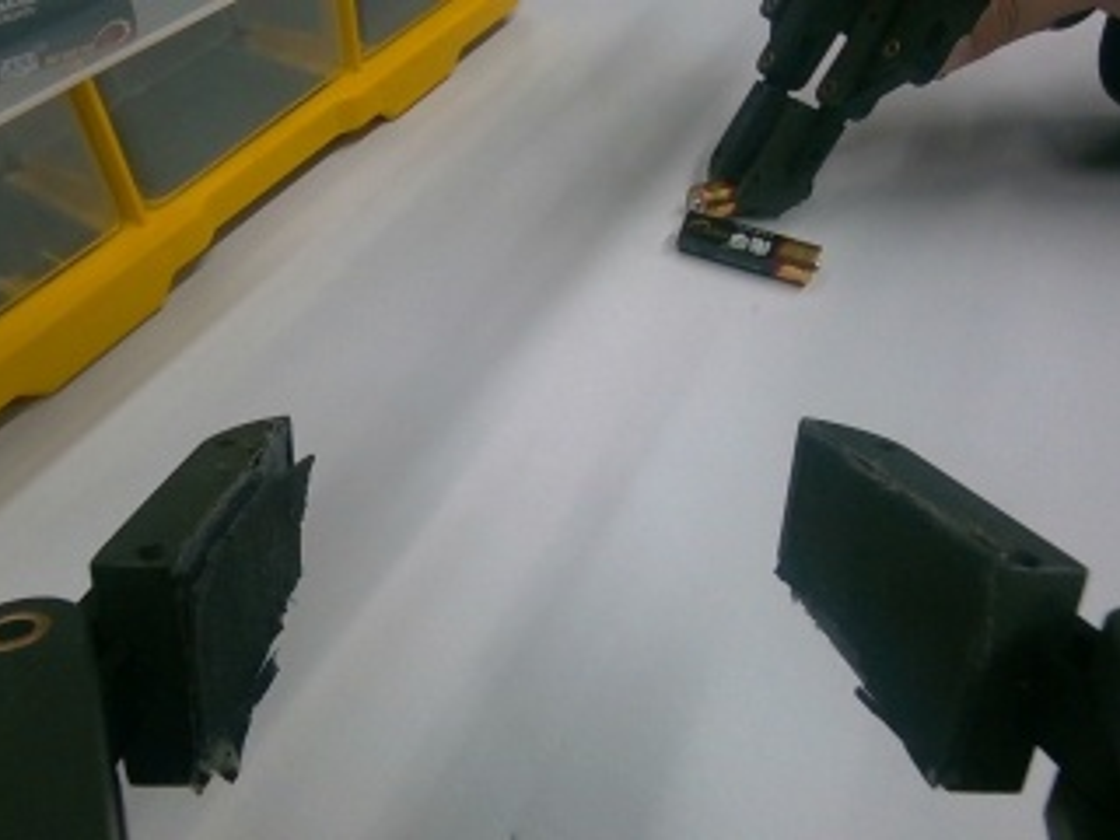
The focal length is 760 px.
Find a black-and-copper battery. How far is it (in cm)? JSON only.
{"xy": [715, 236], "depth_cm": 27.3}
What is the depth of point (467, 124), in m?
0.343
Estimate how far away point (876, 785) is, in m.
0.168
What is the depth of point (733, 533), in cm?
20.8
